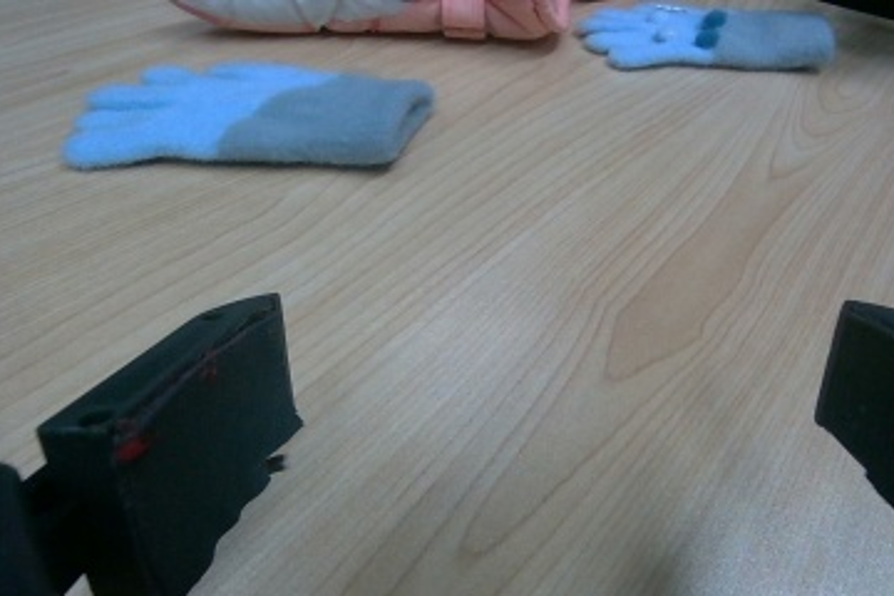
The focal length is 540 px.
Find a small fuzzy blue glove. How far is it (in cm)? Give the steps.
Pixel: (239, 112)
Endpoints: (82, 116), (427, 113)
Size in pixels = sqrt((427 - 82)**2 + (116 - 113)**2) = 345 px
Real size ~ 13.6 cm
Distance from the camera = focal length * real size / size in pixels = 540 * 13.6 / 345 = 21.3 cm
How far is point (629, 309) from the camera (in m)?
0.164
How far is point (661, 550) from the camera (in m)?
0.116
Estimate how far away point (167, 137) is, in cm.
19.9
